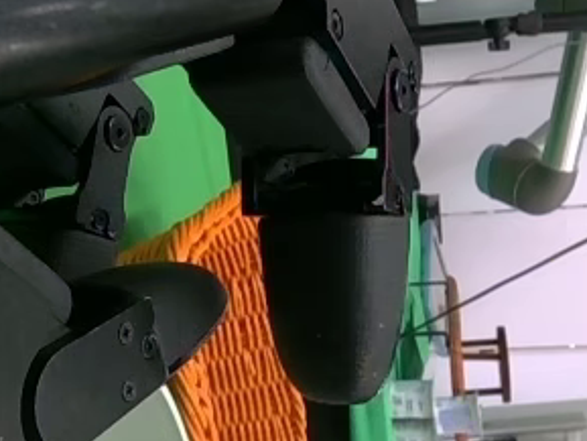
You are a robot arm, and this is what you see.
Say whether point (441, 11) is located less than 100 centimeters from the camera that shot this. no
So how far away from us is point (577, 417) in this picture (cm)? The depth is 161.3 centimeters.
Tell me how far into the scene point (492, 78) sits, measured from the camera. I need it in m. The camera is 2.018 meters from point (492, 78).
